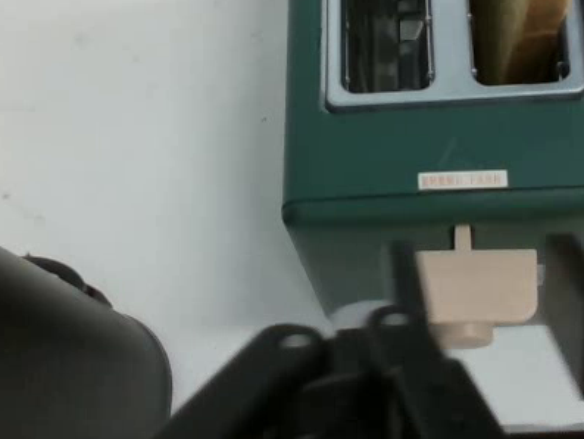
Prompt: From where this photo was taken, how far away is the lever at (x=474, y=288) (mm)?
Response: 302 millimeters

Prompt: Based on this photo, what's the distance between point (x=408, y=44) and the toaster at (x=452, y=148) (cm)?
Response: 16.2 centimeters

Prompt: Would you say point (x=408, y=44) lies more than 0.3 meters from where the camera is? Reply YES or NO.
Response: YES

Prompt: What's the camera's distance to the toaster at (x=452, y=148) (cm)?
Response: 30.5 centimeters

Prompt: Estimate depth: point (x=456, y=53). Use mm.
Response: 319 millimeters

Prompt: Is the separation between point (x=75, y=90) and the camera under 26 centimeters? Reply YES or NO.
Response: NO

